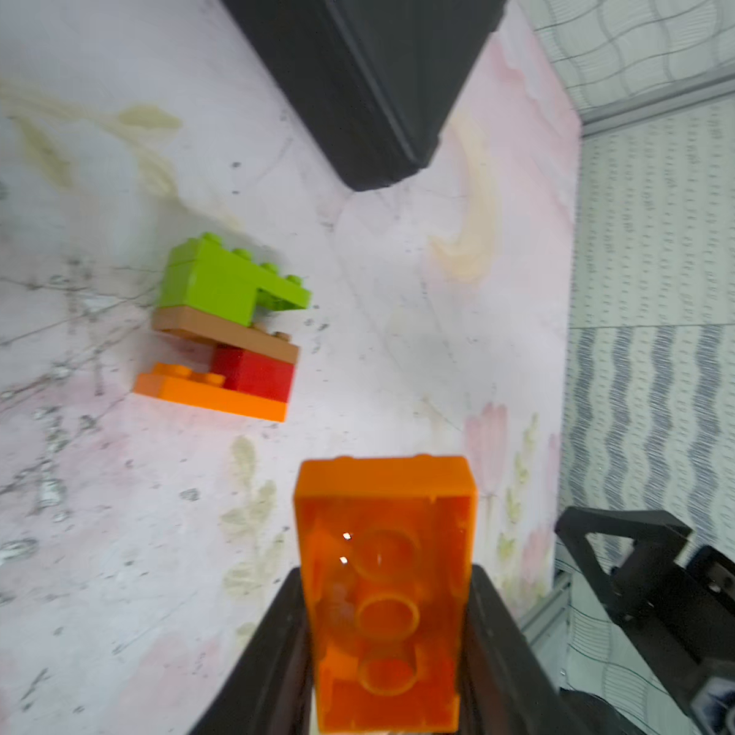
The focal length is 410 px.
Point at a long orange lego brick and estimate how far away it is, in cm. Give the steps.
Position in the image: (385, 573)
Edge pixels: (304, 597), (469, 593)
Span in the image = sqrt((469 - 304)^2 + (597 - 593)^2) = 165 px
Physical span: about 3.1 cm
Distance = focal length * physical span / span in the image = 410 * 3.1 / 165 = 7.7 cm
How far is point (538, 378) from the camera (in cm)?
56.6
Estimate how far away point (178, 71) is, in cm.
19.9
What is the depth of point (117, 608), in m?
0.186
